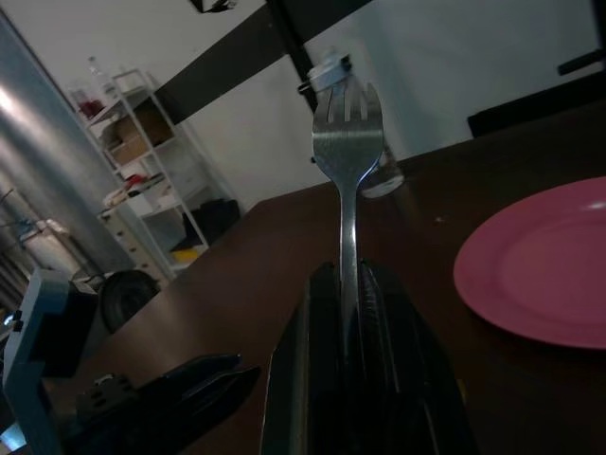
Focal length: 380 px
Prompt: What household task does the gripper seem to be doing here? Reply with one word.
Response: Table-setting

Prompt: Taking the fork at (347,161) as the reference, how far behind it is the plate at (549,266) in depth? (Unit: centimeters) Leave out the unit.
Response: 20

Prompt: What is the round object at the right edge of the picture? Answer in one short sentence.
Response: It is a pink plate.

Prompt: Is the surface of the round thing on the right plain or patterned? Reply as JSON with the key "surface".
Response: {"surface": "plain"}

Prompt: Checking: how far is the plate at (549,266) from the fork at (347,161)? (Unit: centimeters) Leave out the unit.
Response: 28

